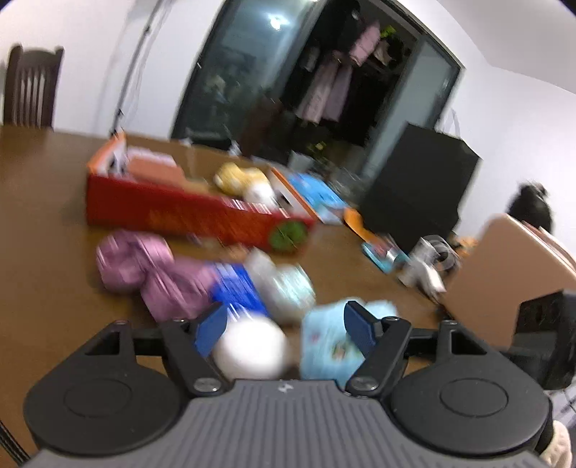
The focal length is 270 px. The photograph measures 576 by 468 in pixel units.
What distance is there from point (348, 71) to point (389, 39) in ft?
2.216

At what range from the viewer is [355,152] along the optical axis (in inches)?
136.33

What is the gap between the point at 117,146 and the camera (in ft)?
1.151

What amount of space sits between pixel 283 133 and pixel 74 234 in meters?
3.479

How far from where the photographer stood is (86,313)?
0.590 feet

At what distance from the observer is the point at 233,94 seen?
176.1 cm

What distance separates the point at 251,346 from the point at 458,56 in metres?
3.112

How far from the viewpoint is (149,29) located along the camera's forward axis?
107.1cm

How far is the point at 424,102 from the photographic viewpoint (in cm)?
217.0

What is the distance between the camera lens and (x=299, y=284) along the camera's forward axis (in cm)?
27.7

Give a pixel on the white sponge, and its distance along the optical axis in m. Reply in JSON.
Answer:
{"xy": [250, 351], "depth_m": 0.195}

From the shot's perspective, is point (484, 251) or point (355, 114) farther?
point (355, 114)

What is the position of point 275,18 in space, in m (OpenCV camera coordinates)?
(-0.092, -1.625, 1.469)

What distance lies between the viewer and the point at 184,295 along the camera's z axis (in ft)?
0.652

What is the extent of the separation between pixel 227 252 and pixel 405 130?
2.001 feet

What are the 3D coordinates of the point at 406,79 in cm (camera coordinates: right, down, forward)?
(108.3, -148.1, 197.1)

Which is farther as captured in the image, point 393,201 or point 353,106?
point 353,106

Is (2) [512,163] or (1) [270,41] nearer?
(1) [270,41]
